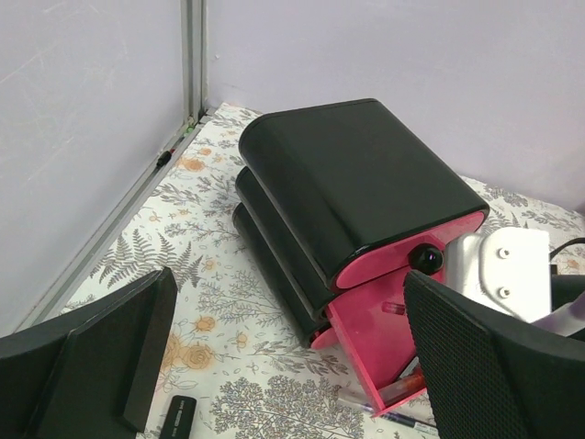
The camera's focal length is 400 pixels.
- What is the distance that the fingertips are from the black marker located at (184, 408)? In centimeters, please. Round it. Tell me briefly.
- About 29 cm straight-line.
